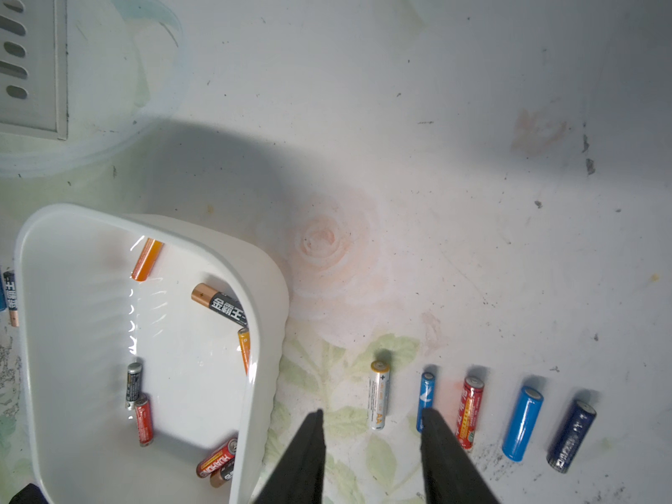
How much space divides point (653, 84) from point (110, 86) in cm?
35.8

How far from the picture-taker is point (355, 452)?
0.766 ft

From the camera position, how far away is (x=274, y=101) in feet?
0.66

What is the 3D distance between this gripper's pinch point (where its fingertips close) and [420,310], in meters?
0.12

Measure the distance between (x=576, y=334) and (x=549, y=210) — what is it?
0.08 meters

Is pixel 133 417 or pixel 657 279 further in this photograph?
pixel 133 417

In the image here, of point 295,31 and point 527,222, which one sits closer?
point 527,222

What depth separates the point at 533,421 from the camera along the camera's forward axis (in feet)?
0.58

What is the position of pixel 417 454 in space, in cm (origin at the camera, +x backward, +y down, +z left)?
(-21.8, 15.2, -6.6)

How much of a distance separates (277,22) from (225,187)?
109 mm

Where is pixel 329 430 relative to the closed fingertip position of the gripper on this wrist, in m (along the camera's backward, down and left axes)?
(-0.143, 0.087, 0.014)

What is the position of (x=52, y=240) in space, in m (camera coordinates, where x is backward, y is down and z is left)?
(-0.201, -0.006, 0.180)

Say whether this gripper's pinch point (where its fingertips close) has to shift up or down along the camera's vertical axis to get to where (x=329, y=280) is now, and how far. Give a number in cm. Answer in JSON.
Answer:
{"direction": "up", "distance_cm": 3.3}

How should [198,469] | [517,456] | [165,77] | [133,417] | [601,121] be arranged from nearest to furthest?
[601,121]
[517,456]
[165,77]
[198,469]
[133,417]

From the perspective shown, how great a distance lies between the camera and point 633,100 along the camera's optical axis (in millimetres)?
144

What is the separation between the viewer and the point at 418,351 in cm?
20.3

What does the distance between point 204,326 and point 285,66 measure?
0.20 metres

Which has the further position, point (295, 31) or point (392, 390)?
point (392, 390)

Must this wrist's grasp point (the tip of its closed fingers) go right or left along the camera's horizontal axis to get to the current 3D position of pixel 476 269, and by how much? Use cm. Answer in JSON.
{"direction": "right", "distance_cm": 8.5}

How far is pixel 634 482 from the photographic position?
176 mm

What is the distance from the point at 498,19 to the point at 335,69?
0.323 feet

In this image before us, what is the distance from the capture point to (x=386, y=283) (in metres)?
0.20

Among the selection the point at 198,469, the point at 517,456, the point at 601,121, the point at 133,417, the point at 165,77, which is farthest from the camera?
the point at 133,417

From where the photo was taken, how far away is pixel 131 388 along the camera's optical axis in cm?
26.9

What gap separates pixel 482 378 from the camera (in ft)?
0.64

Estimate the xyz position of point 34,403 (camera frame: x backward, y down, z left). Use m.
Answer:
(-0.217, 0.099, 0.208)

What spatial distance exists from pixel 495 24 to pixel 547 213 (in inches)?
4.23
